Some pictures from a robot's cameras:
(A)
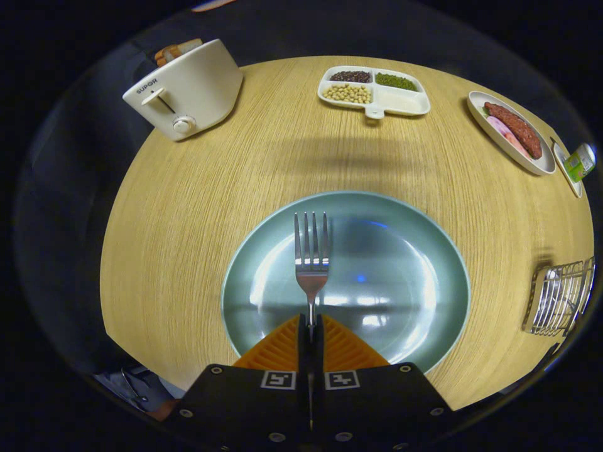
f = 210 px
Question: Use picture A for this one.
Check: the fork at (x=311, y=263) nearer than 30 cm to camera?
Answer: yes

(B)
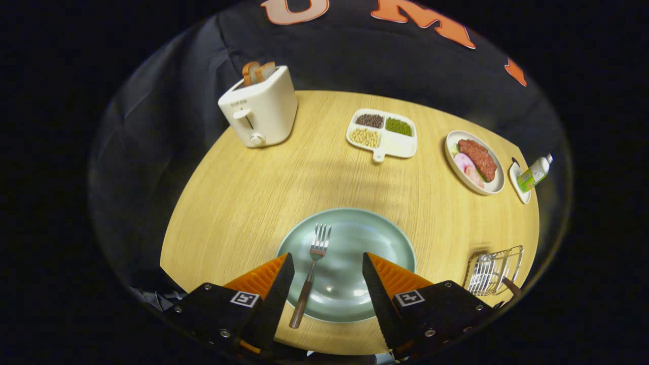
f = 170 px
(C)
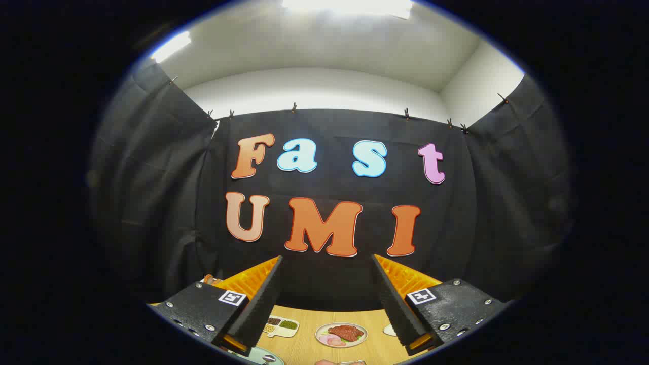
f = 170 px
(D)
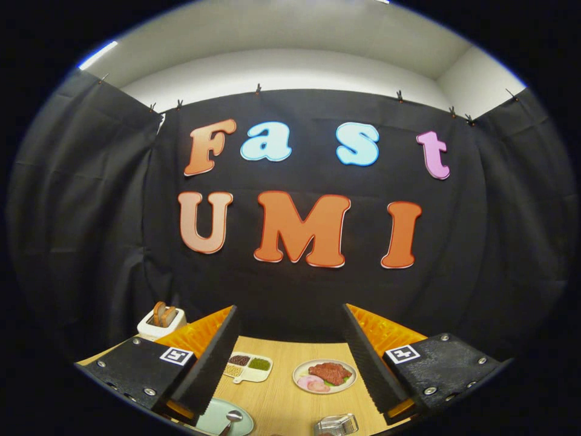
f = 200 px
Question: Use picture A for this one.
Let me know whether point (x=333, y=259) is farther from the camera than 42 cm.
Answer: no

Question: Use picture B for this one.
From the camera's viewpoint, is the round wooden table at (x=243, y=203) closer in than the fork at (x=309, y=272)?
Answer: no

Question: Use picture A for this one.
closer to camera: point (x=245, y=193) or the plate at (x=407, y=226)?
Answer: That's the plate at (x=407, y=226).

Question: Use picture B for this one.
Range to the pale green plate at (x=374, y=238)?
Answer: It's about 24.8 cm away.

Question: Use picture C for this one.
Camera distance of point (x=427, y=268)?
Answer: Maybe 68.8 cm.

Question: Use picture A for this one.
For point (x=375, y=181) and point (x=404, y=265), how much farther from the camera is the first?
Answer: 4.0 cm behind.

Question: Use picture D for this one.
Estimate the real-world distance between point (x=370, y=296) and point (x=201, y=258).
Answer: roughly 75.5 cm

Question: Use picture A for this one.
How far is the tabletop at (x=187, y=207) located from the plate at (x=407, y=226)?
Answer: It's about 26.0 cm.

